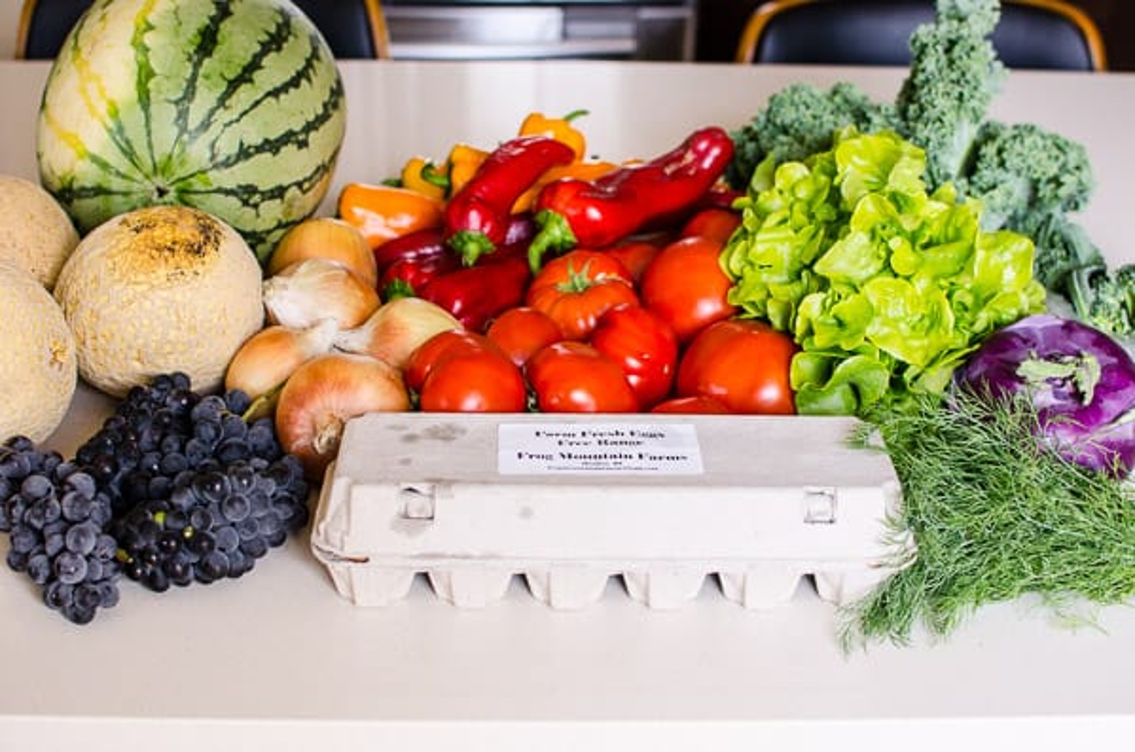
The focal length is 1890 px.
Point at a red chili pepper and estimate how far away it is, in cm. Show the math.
Position in the image: (628, 196)
Edges: (529, 247), (732, 150)
Size in the image = √((732 − 529)² + (247 − 150)²) = 225 px
Real size ≈ 15.2 cm
Depth = focal length × real size / size in the image = 1890 × 15.2 / 225 = 127.7 cm
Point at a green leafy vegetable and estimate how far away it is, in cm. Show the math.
Position in the image: (874, 273)
Edges: (745, 216), (1007, 322)
Size in the image = √((1007 − 745)² + (322 − 216)²) = 283 px
Real size ≈ 16.4 cm
Depth = focal length × real size / size in the image = 1890 × 16.4 / 283 = 109.5 cm
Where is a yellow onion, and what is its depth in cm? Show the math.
Position in the image: (334, 404)
Edges: (281, 444), (389, 364)
Size in the image = √((389 − 281)² + (444 − 364)²) = 134 px
Real size ≈ 7.4 cm
Depth = focal length × real size / size in the image = 1890 × 7.4 / 134 = 104.4 cm
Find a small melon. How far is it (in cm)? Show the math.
Position in the image: (160, 298)
Edges: (69, 322), (258, 269)
Size in the image = √((258 − 69)² + (322 − 269)²) = 196 px
Real size ≈ 11.1 cm
Depth = focal length × real size / size in the image = 1890 × 11.1 / 196 = 107.0 cm
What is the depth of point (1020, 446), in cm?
99.9
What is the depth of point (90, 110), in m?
1.164
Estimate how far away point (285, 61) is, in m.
1.206
